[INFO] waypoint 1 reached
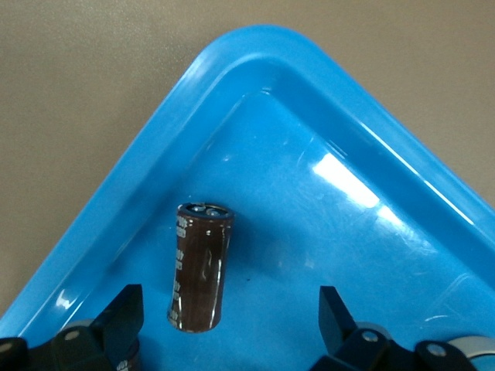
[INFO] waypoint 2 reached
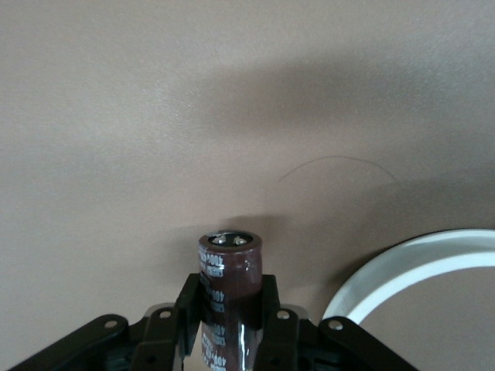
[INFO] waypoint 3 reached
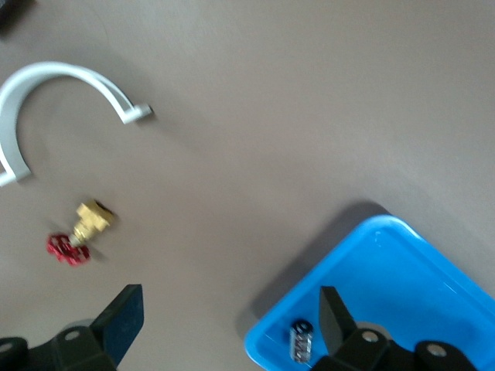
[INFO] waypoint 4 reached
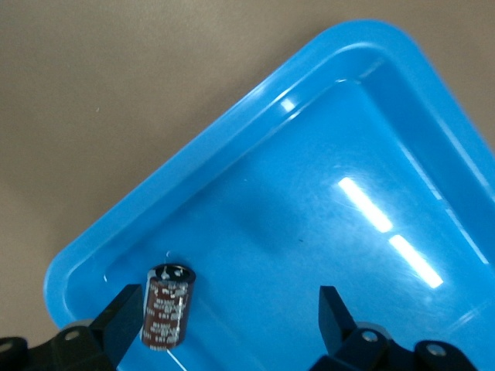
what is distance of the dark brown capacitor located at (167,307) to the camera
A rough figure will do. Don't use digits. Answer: one hundred eighty-one millimetres
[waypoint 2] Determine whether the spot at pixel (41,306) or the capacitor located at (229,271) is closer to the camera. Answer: the capacitor located at (229,271)
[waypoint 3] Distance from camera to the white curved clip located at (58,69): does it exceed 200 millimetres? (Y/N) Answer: Y
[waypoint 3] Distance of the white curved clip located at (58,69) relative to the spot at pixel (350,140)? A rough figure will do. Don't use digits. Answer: three hundred twenty-one millimetres
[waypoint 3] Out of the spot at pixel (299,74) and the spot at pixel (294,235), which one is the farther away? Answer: the spot at pixel (294,235)
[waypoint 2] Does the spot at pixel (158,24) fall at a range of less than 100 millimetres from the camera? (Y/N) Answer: N
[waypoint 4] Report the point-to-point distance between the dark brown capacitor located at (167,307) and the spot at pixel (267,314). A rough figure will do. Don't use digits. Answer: seventy millimetres
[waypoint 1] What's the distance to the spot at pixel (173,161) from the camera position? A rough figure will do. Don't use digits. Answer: one hundred forty-five millimetres
